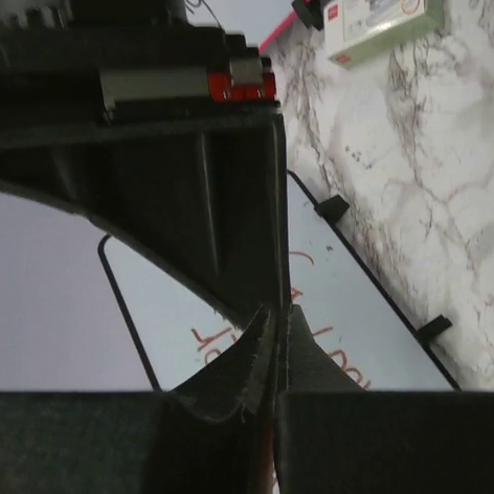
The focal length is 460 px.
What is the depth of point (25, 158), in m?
0.122
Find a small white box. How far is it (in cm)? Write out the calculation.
Pixel: (368, 25)
Opposite edges: (324, 33), (425, 33)
Span in the image = 425 - 324 = 101 px
Real span ~ 9.8 cm
Depth = focal length * real span / span in the image = 460 * 9.8 / 101 = 44.6 cm
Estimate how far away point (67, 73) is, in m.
0.112
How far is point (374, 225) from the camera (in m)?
0.443
